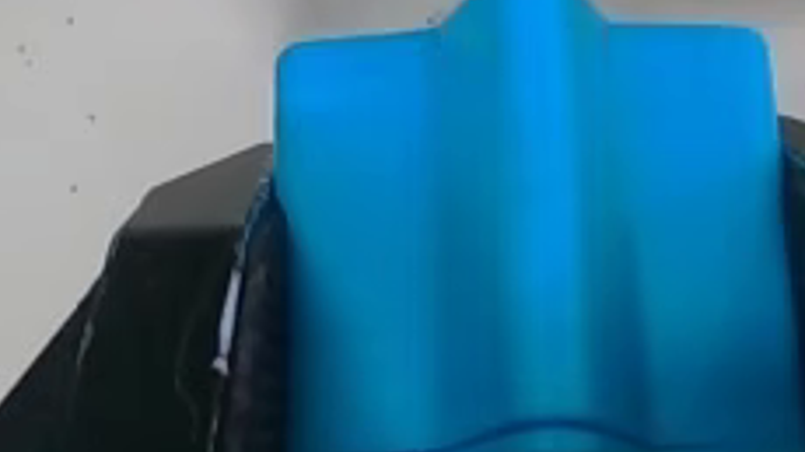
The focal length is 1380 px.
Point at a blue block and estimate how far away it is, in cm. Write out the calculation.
Position in the image: (530, 190)
Edges: (290, 236), (783, 211)
Size in pixels = √((783 − 290)² + (236 − 211)²) = 494 px
Real size ≈ 2.9 cm
Depth = focal length × real size / size in pixels = 1380 × 2.9 / 494 = 8.1 cm
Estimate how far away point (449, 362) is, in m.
0.08
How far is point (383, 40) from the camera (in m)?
0.09
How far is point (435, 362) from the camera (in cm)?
7.7
